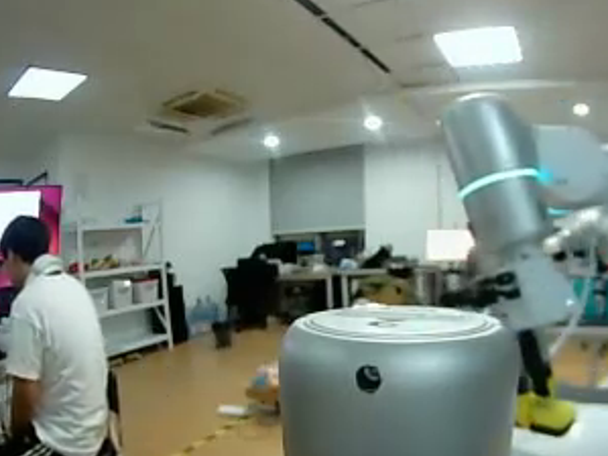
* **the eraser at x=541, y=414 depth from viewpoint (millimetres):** 414
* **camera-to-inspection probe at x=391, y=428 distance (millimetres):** 65
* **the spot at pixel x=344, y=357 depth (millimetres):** 70
